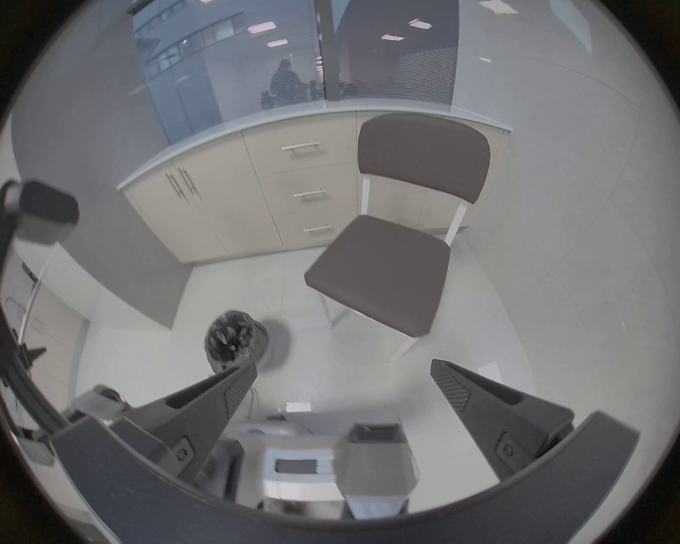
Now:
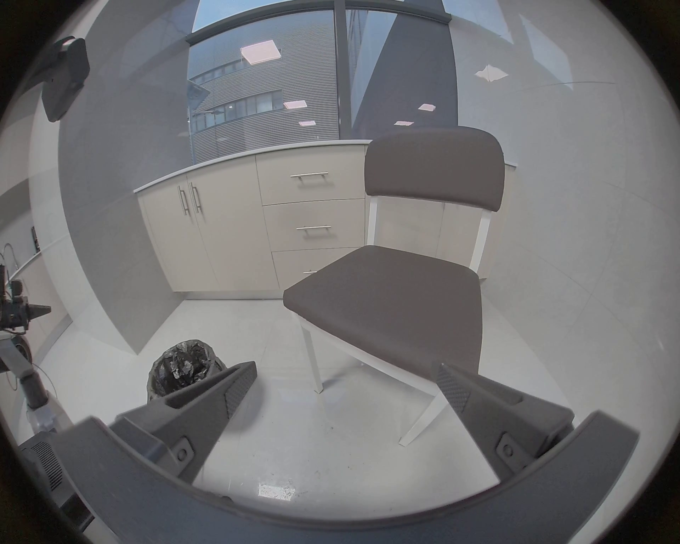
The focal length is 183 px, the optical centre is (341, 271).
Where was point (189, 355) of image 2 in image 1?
[229, 322]
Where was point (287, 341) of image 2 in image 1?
[299, 290]
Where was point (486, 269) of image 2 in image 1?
[468, 219]
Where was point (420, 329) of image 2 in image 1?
[398, 301]
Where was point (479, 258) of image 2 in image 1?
[453, 233]
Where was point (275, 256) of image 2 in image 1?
[275, 219]
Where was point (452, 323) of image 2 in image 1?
[419, 296]
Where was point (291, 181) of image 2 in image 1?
[283, 151]
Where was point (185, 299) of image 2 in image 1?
[194, 266]
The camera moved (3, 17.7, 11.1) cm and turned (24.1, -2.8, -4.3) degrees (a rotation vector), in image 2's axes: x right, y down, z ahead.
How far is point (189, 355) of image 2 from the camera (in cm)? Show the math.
In image 1: (229, 322)
Lens distortion: too large to triangulate
Estimated depth ≈ 44.8 cm
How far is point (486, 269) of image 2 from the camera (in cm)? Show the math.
In image 1: (468, 219)
Lens distortion: too large to triangulate
Estimated depth ≈ 94.1 cm
